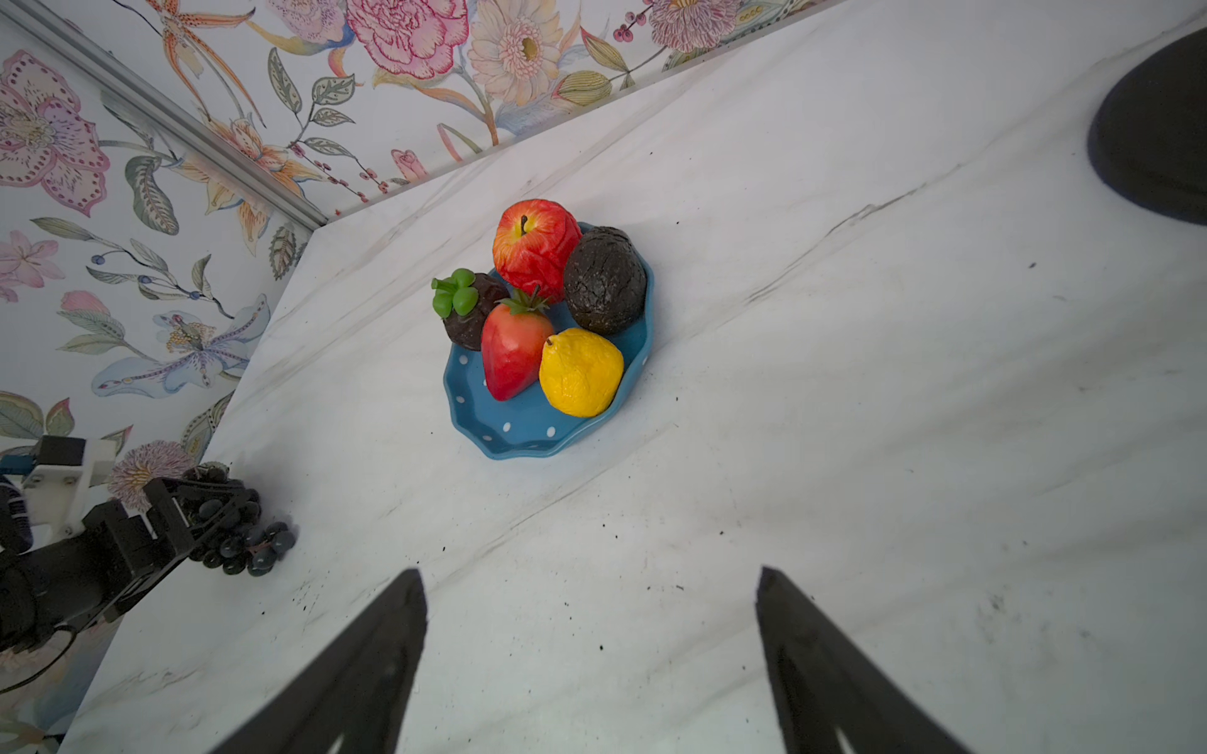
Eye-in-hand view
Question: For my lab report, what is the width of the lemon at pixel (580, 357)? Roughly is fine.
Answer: ~5 cm.

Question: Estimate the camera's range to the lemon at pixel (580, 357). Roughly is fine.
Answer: ~27 cm.

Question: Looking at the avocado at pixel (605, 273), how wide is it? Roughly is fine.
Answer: ~6 cm.

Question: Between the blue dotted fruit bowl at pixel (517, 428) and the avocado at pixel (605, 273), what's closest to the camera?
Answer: The avocado.

